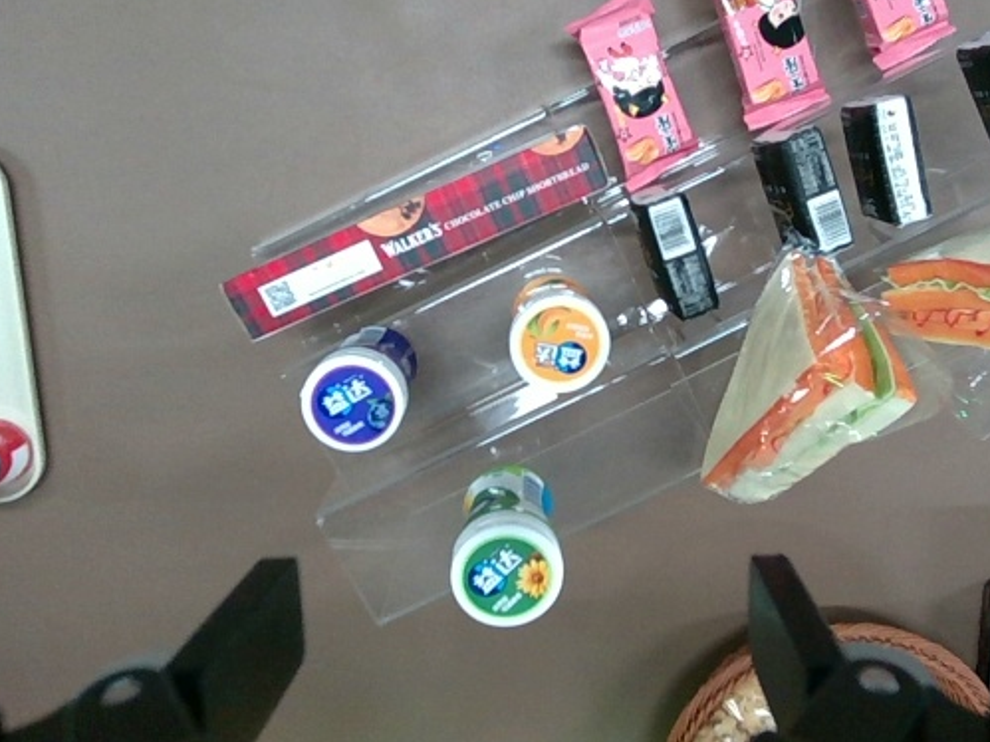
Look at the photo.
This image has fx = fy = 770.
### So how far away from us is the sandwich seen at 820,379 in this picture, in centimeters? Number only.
35.1

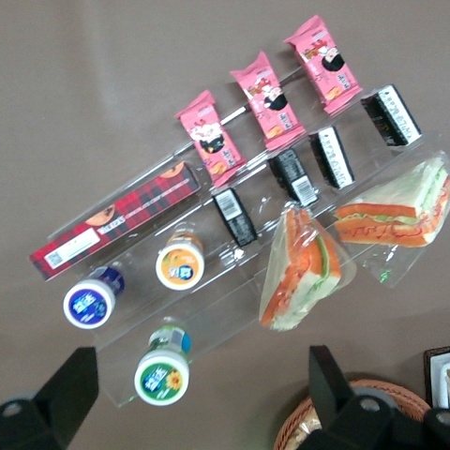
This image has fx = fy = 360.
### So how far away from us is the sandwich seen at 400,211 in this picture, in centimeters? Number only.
33.9

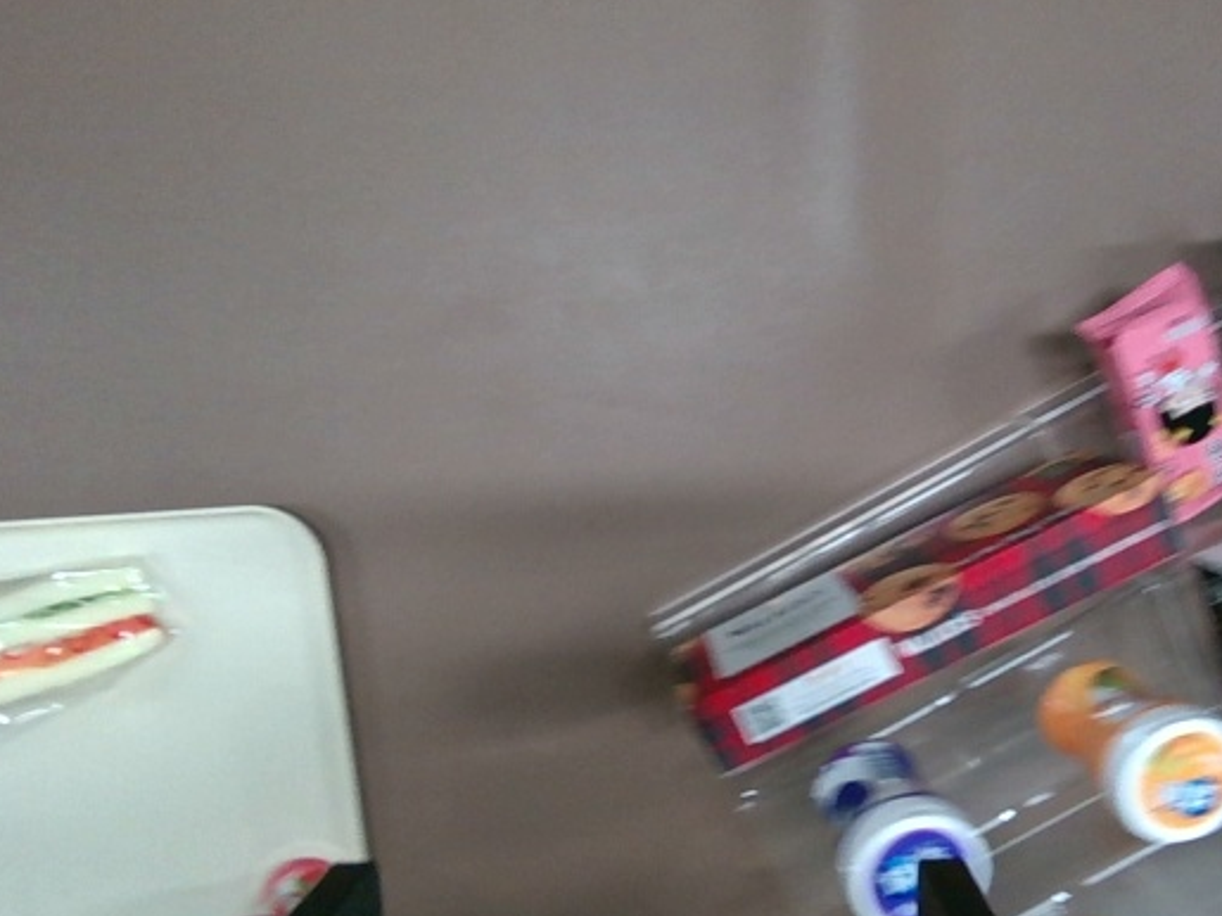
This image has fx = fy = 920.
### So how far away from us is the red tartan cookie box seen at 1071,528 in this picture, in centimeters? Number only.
40.5

